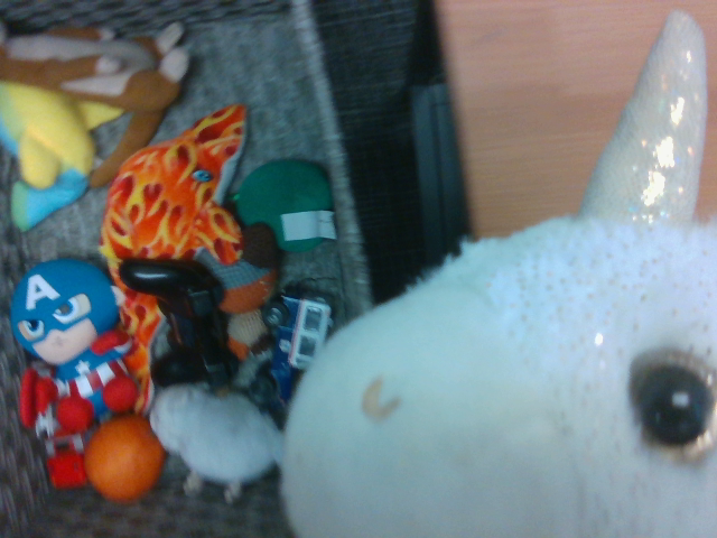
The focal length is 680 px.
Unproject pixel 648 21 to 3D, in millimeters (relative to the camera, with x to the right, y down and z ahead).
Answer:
(112, -93, 266)

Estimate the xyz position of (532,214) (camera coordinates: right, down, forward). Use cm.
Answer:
(6.9, -1.9, 27.2)

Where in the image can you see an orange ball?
(124, 458)

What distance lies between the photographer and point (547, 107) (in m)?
0.271

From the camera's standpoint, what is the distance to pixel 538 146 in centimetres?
27.2

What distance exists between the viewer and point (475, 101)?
10.76 inches

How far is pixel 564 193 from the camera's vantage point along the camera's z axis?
0.270 metres

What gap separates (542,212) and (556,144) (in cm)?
2.8

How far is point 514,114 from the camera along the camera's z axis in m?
0.272

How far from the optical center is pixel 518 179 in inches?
10.73

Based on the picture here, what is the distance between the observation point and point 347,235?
0.428 metres

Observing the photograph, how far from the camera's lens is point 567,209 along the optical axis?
27.0 cm
